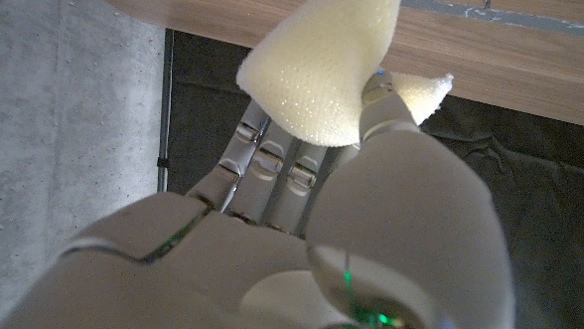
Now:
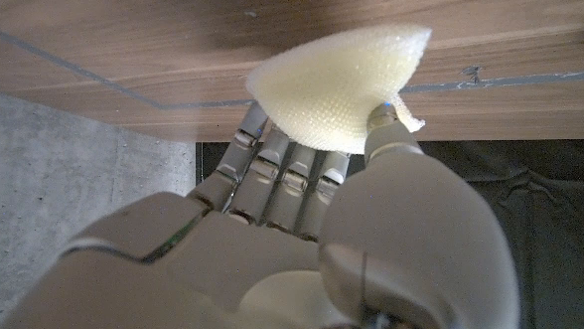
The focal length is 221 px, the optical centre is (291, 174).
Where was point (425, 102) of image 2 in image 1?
[426, 29]
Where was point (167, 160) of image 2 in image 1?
[129, 42]
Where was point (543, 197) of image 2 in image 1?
[493, 163]
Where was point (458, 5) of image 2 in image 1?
out of view
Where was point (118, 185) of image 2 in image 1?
[64, 54]
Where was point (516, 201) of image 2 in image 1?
[473, 163]
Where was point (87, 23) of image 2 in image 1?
out of view
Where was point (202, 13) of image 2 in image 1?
out of view
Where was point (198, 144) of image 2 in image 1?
[168, 31]
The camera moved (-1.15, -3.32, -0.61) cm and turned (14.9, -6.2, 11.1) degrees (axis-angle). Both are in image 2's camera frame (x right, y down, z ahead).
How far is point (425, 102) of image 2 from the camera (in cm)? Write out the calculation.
Match in image 1: (426, 29)
Lens distortion: small, but non-square pixels can throw off triangulation
Depth by eye ~ 29.2 cm
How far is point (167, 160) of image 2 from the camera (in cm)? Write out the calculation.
Match in image 1: (129, 42)
Lens distortion: small, but non-square pixels can throw off triangulation
Depth by eye ~ 64.6 cm
